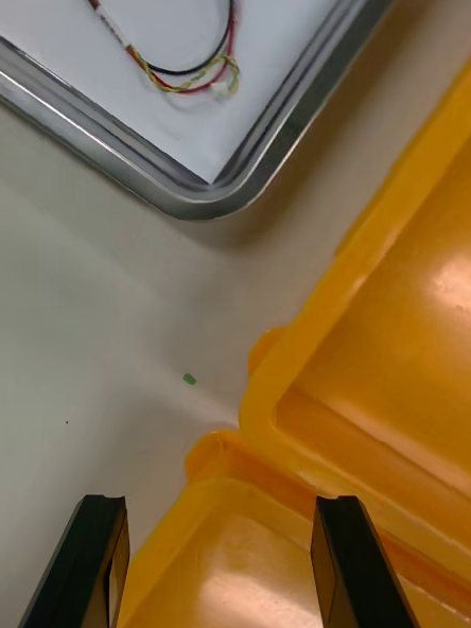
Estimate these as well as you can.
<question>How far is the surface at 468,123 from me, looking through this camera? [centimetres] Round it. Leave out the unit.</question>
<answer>17</answer>
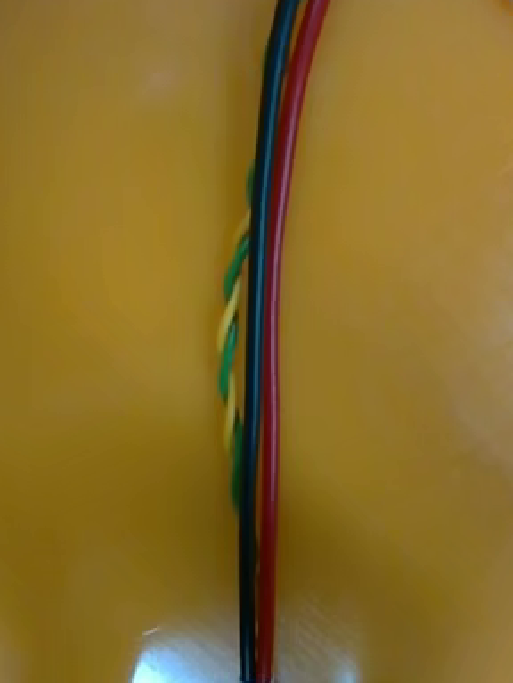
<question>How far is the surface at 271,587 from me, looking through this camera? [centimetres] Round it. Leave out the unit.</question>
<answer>9</answer>
